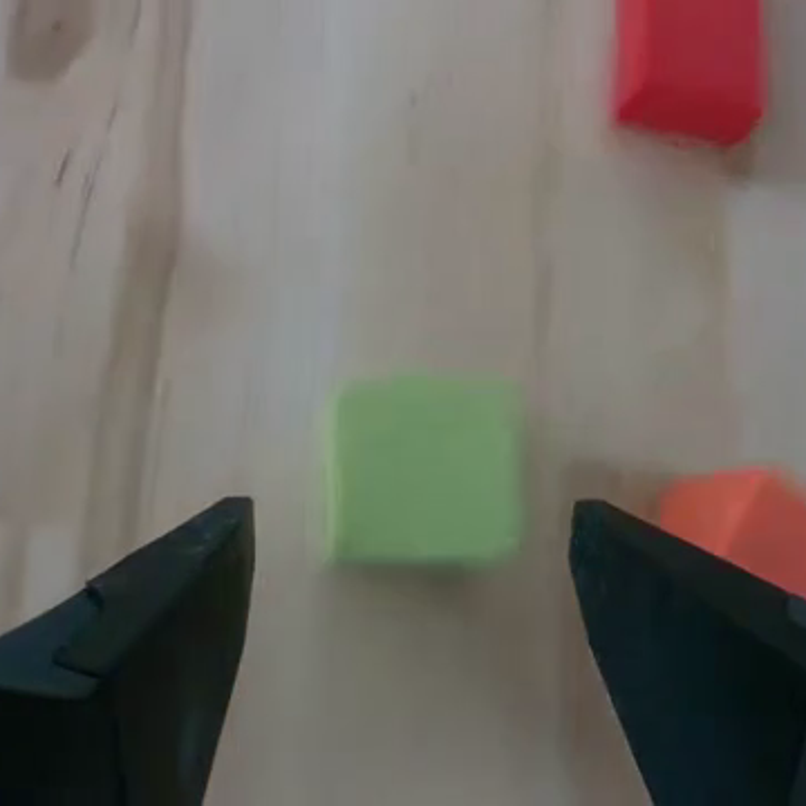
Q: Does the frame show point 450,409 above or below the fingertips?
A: Above.
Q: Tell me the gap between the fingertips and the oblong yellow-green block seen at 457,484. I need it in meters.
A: Roughly 0.022m.
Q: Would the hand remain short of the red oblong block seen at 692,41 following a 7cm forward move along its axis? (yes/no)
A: Yes.
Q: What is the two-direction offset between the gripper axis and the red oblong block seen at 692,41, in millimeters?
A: Right 65mm / up 78mm.
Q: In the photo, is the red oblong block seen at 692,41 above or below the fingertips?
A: Above.
